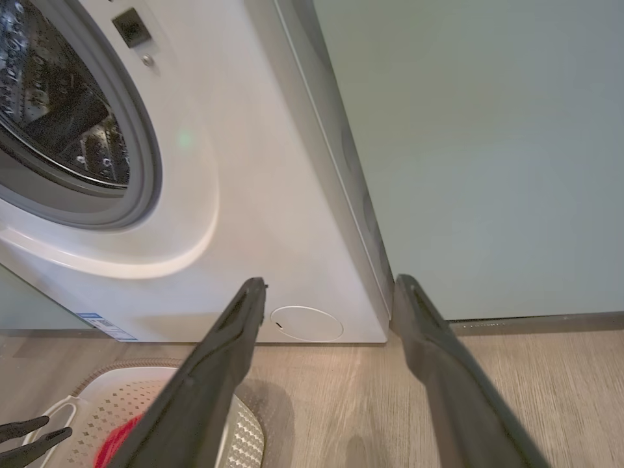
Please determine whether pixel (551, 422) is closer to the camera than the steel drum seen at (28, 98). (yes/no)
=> yes
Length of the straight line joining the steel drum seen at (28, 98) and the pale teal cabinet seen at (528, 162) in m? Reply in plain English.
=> They're about 0.689 m apart.
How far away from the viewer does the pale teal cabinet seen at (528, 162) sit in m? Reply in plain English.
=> That's 0.235 m.
